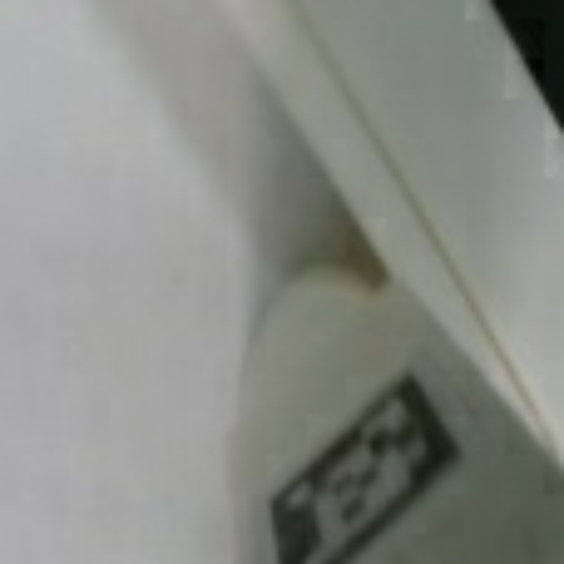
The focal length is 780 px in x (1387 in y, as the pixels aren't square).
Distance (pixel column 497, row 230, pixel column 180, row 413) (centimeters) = 6.0
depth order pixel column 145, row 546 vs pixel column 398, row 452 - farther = pixel column 145, row 546
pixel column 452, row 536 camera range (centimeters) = 7.7
